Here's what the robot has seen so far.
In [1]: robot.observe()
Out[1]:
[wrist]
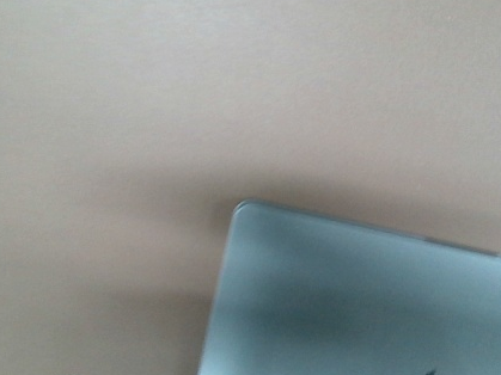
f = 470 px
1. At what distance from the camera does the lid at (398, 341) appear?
It's 316 mm away.
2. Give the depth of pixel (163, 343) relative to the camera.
Depth: 318 mm.
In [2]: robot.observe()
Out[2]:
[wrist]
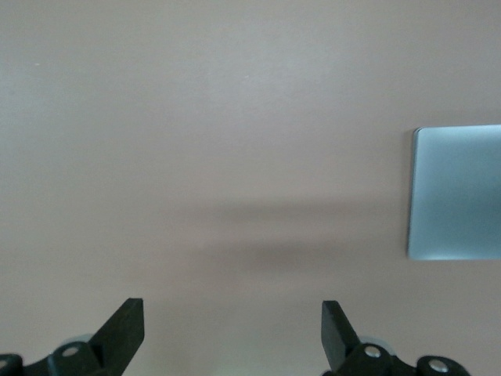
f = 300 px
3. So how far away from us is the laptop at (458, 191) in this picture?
Estimated at 461 mm.
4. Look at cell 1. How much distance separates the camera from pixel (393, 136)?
About 297 mm.
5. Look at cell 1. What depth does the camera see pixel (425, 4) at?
The camera is 282 mm from pixel (425, 4).
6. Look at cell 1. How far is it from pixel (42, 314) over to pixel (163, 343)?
That's roughly 85 mm.
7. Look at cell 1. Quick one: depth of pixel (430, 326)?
About 315 mm.
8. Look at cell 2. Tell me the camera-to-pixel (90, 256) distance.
526 mm.
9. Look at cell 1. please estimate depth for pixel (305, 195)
302 mm or so.
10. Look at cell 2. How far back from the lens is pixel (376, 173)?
I'd estimate 470 mm.
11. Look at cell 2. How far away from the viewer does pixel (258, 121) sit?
About 465 mm from the camera.
